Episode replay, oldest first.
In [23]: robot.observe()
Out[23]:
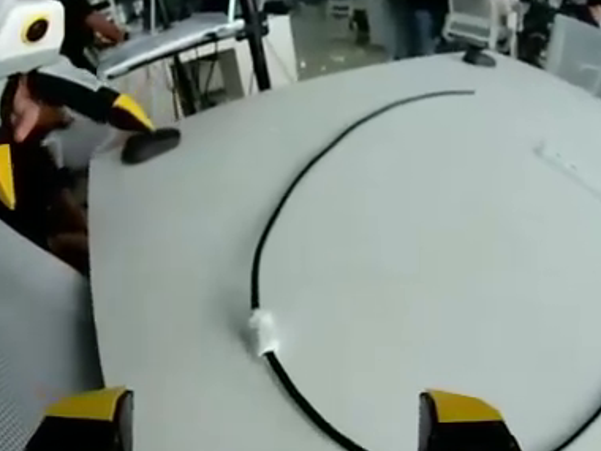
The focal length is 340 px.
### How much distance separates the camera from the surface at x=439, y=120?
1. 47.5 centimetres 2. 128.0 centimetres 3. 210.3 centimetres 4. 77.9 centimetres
1. 47.5 centimetres

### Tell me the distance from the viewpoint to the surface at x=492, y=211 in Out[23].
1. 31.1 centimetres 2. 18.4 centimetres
1. 31.1 centimetres

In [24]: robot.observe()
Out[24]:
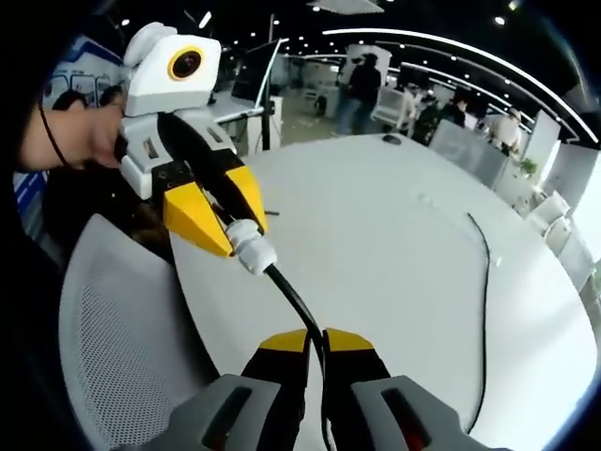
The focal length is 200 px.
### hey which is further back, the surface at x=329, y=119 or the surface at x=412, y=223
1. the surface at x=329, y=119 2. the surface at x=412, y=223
1. the surface at x=329, y=119

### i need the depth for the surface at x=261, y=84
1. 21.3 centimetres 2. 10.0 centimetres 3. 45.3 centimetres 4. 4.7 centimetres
3. 45.3 centimetres

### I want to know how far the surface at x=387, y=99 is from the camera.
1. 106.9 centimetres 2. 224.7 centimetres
2. 224.7 centimetres

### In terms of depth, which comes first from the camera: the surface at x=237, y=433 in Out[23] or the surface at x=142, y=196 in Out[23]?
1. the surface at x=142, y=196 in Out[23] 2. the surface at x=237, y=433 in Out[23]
2. the surface at x=237, y=433 in Out[23]

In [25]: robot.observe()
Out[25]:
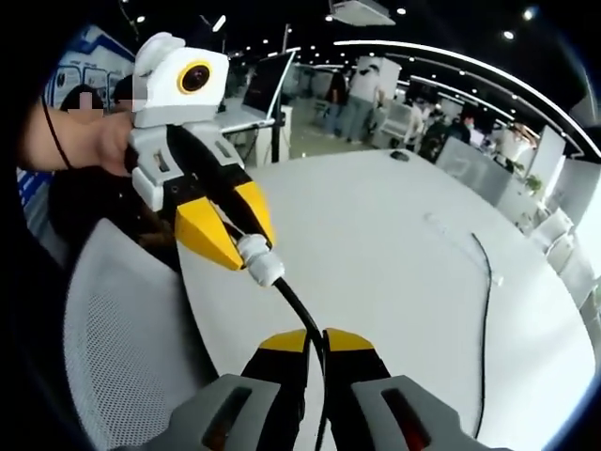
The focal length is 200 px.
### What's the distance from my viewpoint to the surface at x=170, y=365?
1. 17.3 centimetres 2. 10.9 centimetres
1. 17.3 centimetres

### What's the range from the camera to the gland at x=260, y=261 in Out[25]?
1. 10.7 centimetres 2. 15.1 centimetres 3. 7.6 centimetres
1. 10.7 centimetres

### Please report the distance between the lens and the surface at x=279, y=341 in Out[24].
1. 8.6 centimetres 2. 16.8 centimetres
1. 8.6 centimetres

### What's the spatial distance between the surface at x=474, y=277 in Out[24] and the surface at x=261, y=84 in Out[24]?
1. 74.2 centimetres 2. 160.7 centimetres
1. 74.2 centimetres

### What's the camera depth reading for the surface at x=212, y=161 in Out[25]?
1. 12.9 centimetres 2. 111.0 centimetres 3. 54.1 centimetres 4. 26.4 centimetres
1. 12.9 centimetres

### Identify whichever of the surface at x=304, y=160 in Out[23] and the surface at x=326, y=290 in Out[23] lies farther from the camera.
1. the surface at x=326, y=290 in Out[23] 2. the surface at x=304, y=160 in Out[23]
2. the surface at x=304, y=160 in Out[23]

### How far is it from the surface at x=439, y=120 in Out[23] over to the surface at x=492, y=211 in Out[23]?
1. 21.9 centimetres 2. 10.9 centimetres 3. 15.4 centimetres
1. 21.9 centimetres

